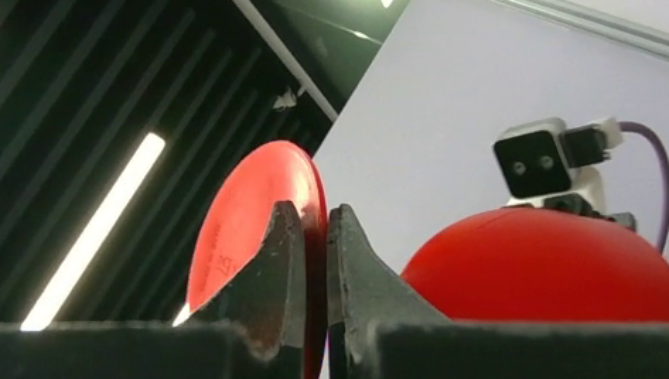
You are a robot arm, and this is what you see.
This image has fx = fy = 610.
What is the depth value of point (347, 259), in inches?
4.1 in

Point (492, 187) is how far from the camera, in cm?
97.4 cm

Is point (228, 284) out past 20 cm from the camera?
no

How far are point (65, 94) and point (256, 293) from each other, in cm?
205.2 cm

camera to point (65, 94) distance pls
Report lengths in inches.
76.0 in

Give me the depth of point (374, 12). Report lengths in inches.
90.4 in

